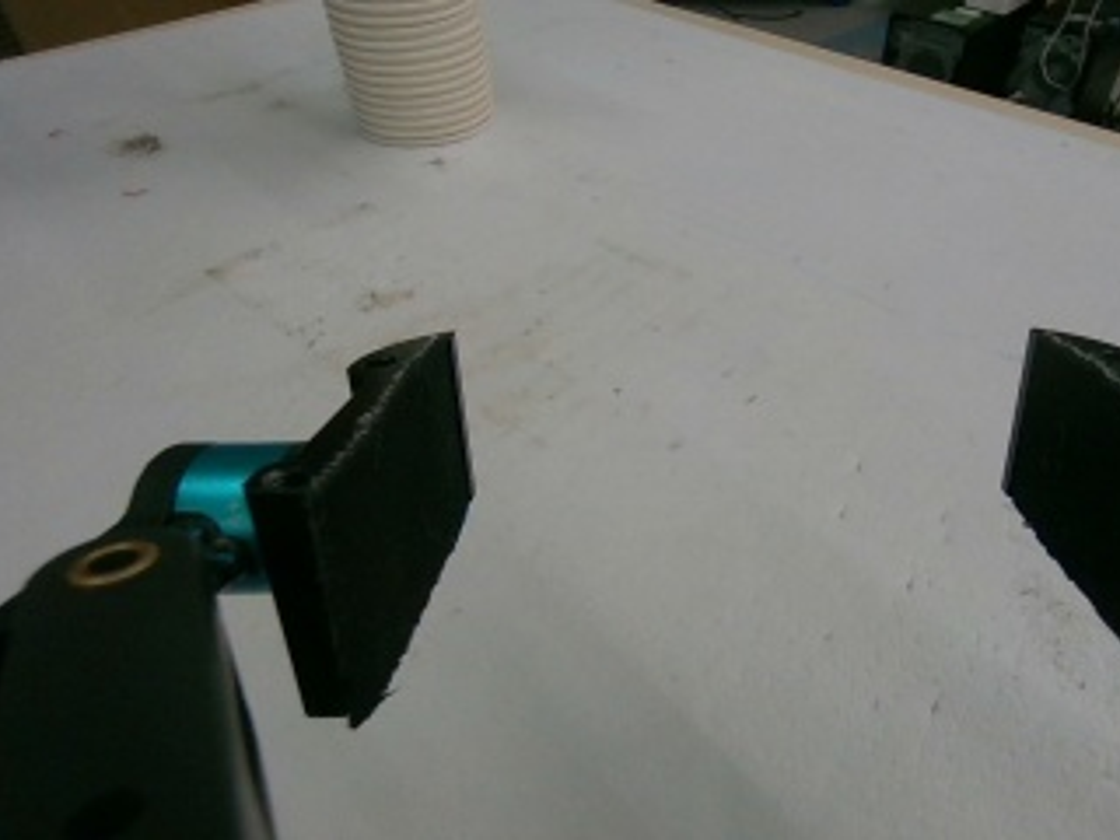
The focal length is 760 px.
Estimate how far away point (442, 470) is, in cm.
10.4
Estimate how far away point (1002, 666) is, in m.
0.183
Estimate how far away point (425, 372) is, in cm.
10.0
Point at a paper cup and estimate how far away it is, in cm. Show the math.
Position in the image: (407, 43)
Edges: (344, 73), (488, 73)
Size in pixels = 488 - 344 = 144 px
Actual size: about 6.9 cm
Distance = focal length * actual size / size in pixels = 760 * 6.9 / 144 = 36.4 cm
